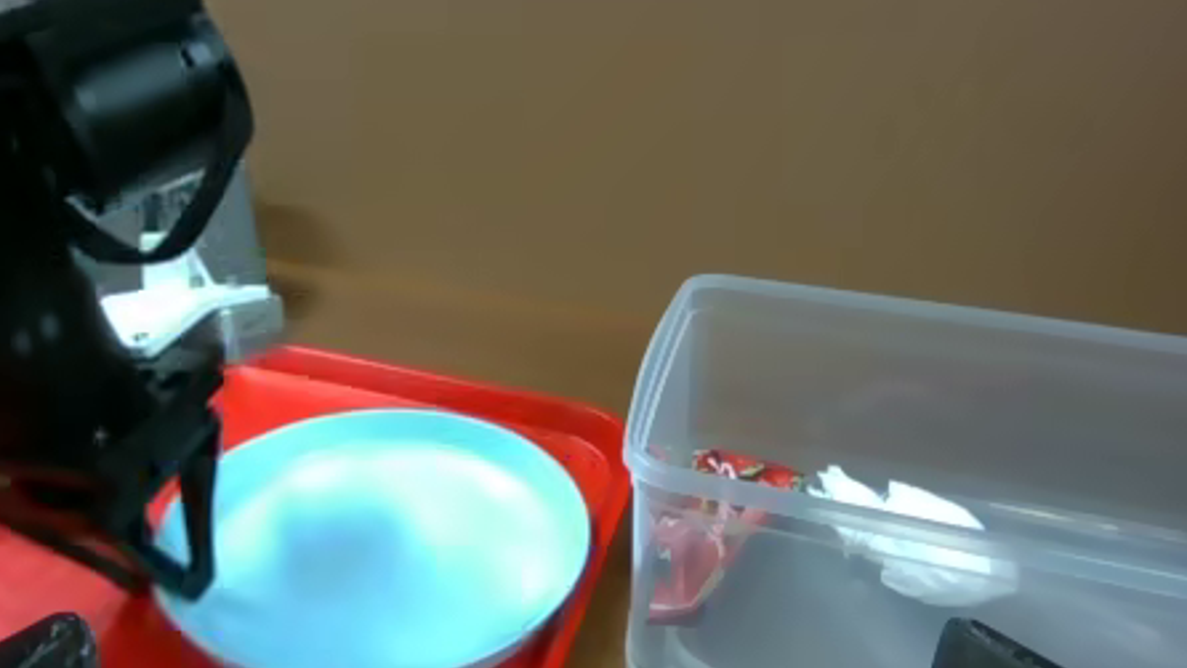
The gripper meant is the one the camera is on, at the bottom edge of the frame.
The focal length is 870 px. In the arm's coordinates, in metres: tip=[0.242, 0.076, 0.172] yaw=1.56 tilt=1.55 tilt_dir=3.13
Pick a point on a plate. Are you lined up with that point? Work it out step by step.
Plate: at (389, 528)
Going straight down, the gripper lands: below the image
Gap right in the image: about -0.052 m
Gap up in the image: about 0.251 m
Image right, in the arm's axes = (cos(yaw), sin(yaw)) = (cos(1.56), sin(1.56)) = (0.011, 1.000)
Image up, in the arm's axes = (-sin(yaw), cos(yaw)) = (-1.000, 0.011)
Move = gap right * image right + gap up * image up = -0.052 * (0.011, 1.000) + 0.251 * (-1.000, 0.011) = (-0.252, -0.049) m
Target = tip + move = (0.242, 0.076) + (-0.252, -0.049) = (-0.010, 0.027) m
Distance to move = sqrt((-0.252)^2 + (-0.049)^2) = 0.257 m
Lined up (within 0.02 m)? 0.257 >= 0.02, so no
